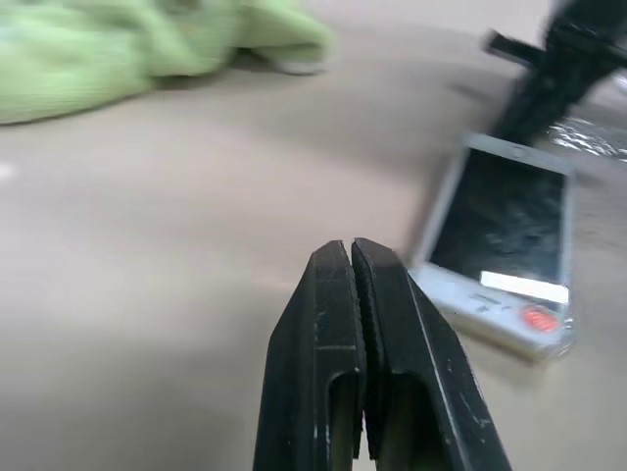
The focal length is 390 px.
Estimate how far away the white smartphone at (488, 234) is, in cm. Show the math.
Real span ≈ 6.5 cm
Edge pixels: (432, 212), (569, 267)
Span in the image = sqrt((569 - 432)^2 + (267 - 212)^2) = 148 px
Depth = focal length * real span / span in the image = 390 * 6.5 / 148 = 17.1 cm
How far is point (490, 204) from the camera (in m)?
0.196
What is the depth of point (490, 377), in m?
0.138
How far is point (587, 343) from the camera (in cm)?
15.3
